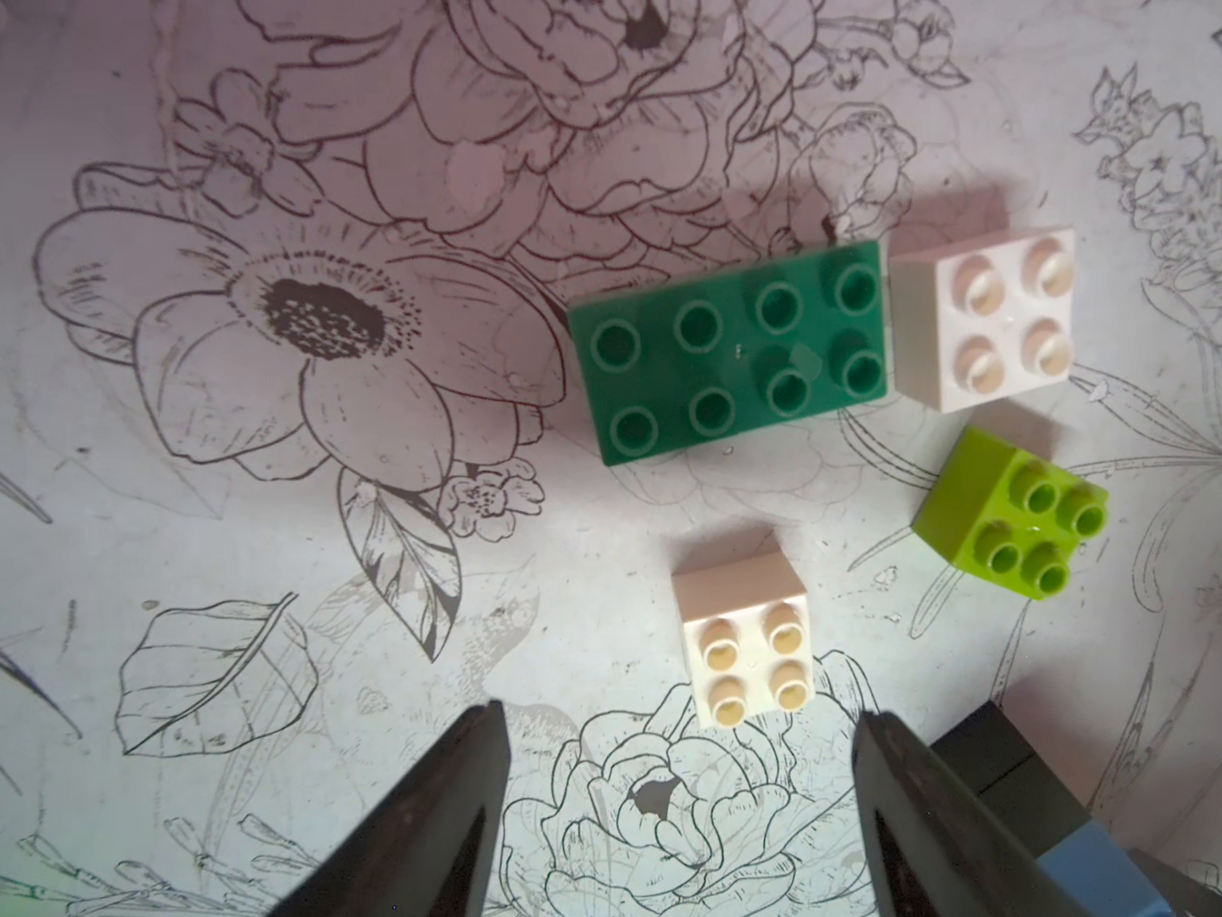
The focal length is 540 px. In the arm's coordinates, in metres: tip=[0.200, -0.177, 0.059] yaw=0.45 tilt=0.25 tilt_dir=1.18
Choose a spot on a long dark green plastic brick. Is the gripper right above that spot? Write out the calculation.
Long dark green plastic brick: at (739, 350)
Going straight down, the gripper lands at: (650, 577)
Gap right in the image ≈ 0.017 m
Gap up in the image ≈ 0.060 m
Image right, in the arm's axes = (cos(yaw), sin(yaw)) = (cos(0.45), sin(0.45)) = (0.900, 0.435)
Image up, in the arm's axes = (-sin(yaw), cos(yaw)) = (-0.435, 0.900)
Move = gap right × image right + gap up × image up = 0.017 × (0.900, 0.435) + 0.060 × (-0.435, 0.900) = (-0.011, 0.061) m
New position = tip + move = (0.200, -0.177) + (-0.011, 0.061) = (0.189, -0.116) m
Length of the move = √((-0.011)² + 0.061²) = 0.062 m
Lined up (within 0.02 m)? 0.062 ≥ 0.02, so no
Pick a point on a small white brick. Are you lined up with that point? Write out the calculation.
Small white brick: at (983, 294)
Going straight down, the gripper lands at: (650, 577)
Gap right in the image ≈ 0.068 m
Gap up in the image ≈ 0.069 m
Image right, in the arm's axes = (cos(yaw), sin(yaw)) = (cos(0.45), sin(0.45)) = (0.900, 0.435)
Image up, in the arm's axes = (-sin(yaw), cos(yaw)) = (-0.435, 0.900)
Move = gap right × image right + gap up × image up = 0.068 × (0.900, 0.435) + 0.069 × (-0.435, 0.900) = (0.031, 0.092) m
New position = tip + move = (0.200, -0.177) + (0.031, 0.092) = (0.231, -0.085) m
Length of the move = √(0.031² + 0.092²) = 0.097 m
Lined up (within 0.02 m)? 0.097 ≥ 0.02, so no
